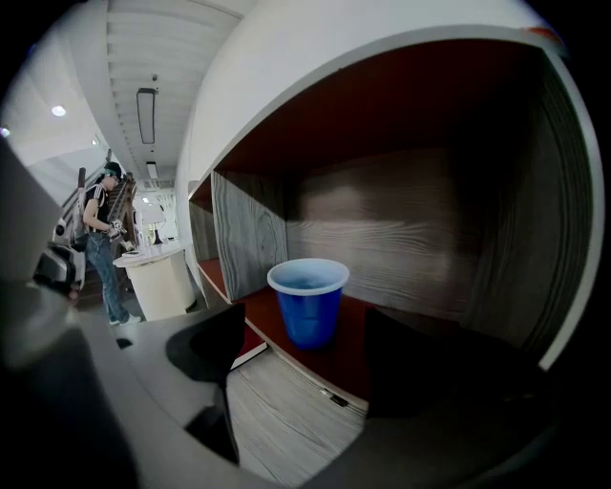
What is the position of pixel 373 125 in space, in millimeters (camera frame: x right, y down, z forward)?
(60, -99, 97)

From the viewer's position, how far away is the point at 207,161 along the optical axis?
1.996ft

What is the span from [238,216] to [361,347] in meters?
0.235

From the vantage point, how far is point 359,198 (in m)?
0.183

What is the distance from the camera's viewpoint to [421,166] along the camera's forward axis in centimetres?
12.5

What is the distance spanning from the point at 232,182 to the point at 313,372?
25.6cm

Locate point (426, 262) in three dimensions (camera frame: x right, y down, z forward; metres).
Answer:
(0.142, 0.024, 0.138)

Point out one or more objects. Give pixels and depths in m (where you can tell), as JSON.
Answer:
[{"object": "person", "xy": [103, 244]}, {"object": "blue cup", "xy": [307, 305], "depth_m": 0.106}, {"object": "round white counter", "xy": [160, 276]}, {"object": "red shelf", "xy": [350, 346], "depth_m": 0.122}]

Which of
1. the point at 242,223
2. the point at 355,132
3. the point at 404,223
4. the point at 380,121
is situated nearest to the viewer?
the point at 380,121

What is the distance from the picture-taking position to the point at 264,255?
0.258 meters

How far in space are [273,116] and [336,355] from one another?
0.683 feet

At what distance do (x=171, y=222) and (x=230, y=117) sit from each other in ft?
15.514

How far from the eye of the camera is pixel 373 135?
113mm

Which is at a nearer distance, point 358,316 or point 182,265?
point 358,316

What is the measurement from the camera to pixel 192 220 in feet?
1.276

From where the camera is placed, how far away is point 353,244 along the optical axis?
0.654 feet

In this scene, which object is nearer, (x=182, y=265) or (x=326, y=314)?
(x=326, y=314)

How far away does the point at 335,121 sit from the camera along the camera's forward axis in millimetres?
96
